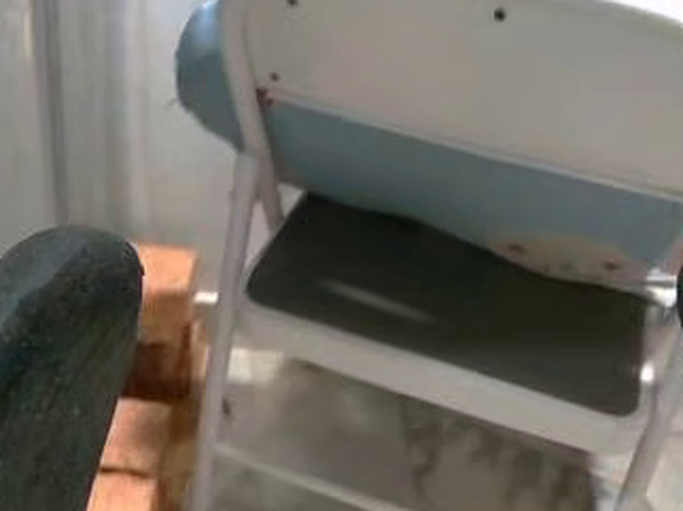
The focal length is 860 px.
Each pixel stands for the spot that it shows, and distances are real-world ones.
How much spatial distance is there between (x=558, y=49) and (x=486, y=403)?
1.055 feet

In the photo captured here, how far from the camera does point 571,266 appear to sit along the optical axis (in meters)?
0.817

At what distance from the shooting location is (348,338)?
0.760 meters

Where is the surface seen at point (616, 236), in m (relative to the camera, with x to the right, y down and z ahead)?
(0.234, -0.017, 0.732)

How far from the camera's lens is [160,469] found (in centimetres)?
85.8

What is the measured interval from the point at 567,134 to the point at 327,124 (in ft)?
0.716

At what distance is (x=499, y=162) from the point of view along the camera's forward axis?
70.7 cm

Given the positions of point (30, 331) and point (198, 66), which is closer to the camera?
point (30, 331)

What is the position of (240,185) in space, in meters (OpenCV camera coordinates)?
(-0.092, -0.065, 0.784)

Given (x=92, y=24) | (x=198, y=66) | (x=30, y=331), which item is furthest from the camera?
(x=92, y=24)

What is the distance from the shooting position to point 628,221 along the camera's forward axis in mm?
697

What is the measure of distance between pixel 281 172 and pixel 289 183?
5.7 cm

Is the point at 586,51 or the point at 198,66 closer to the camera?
the point at 586,51

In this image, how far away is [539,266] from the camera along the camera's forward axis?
83.9 centimetres

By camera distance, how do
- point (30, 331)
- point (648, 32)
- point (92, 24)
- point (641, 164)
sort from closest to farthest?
point (30, 331), point (648, 32), point (641, 164), point (92, 24)

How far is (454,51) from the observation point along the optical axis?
0.589 m

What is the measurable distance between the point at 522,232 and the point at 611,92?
253 mm

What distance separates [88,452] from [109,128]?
99.8 cm

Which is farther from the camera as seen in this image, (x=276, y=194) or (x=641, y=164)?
(x=276, y=194)

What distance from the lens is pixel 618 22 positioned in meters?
0.518

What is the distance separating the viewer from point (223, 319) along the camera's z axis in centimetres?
81.9

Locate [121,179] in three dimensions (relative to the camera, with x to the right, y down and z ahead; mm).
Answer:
(-280, -98, 1090)

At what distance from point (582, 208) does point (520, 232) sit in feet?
0.315
